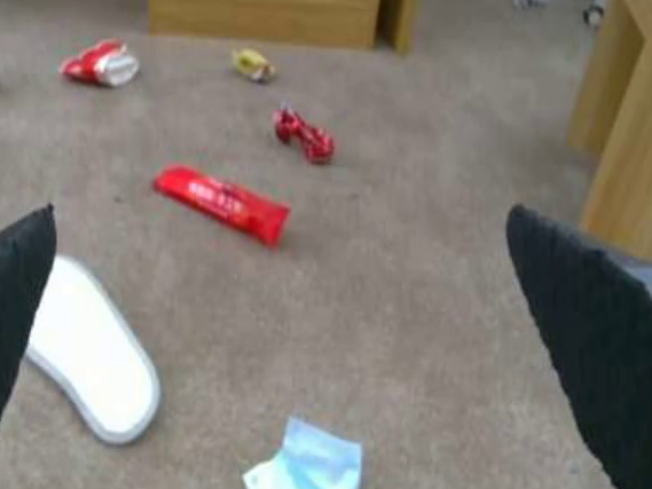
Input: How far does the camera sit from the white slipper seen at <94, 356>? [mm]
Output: 589
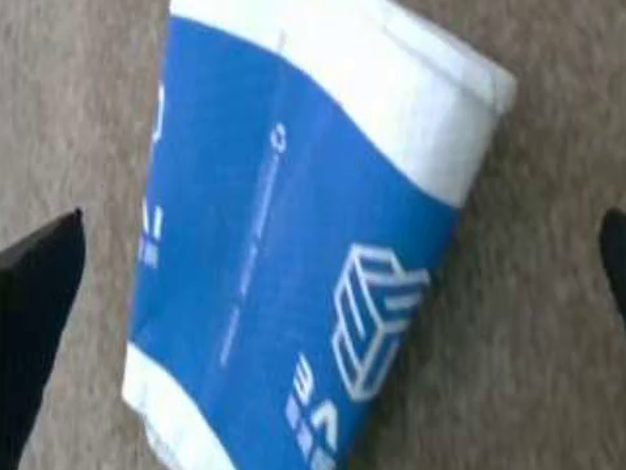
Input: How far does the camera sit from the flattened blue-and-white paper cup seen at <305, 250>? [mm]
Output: 147
